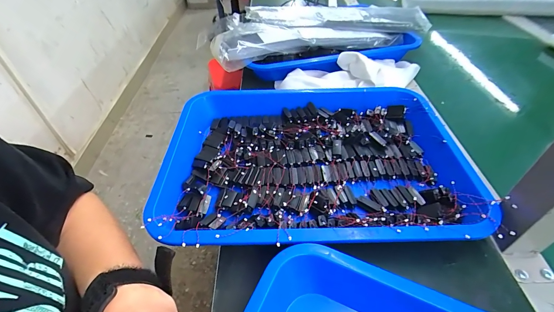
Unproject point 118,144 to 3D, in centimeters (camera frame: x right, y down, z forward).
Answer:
(-83.5, -5.9, 148.1)

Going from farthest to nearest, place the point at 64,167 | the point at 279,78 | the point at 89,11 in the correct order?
the point at 89,11 → the point at 279,78 → the point at 64,167

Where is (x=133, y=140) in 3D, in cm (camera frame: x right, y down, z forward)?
(-76.4, -8.2, 149.9)

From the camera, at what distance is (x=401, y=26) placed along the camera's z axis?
1.881 ft

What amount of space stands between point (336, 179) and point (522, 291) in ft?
0.685

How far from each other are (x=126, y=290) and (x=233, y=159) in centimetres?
20.4

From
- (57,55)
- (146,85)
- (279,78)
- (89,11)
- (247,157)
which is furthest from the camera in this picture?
(146,85)

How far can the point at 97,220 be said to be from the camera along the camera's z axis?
0.974 feet

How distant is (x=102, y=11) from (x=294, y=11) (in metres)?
1.378

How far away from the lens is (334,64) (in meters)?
0.532

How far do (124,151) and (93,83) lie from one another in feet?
1.181

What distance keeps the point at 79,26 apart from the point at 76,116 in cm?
42.3

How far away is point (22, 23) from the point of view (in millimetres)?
1051

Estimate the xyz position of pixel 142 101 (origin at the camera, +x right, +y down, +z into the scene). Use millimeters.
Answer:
(-815, -331, 1699)

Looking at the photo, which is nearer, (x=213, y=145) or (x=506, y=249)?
(x=506, y=249)

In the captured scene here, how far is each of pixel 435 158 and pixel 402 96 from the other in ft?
0.380

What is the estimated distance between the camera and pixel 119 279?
224 millimetres

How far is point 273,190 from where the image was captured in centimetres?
34.7

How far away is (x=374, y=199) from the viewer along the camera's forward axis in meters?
0.338

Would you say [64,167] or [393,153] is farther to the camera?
[393,153]

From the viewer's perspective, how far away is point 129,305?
0.206m

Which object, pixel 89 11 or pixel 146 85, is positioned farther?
pixel 146 85

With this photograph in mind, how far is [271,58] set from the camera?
1.786 feet
